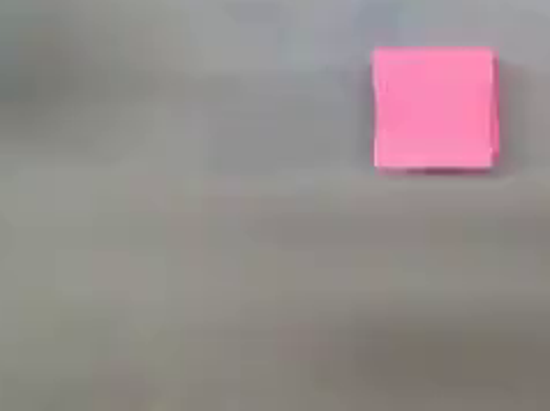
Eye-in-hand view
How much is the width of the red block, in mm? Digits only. 63
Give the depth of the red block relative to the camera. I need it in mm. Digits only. 452
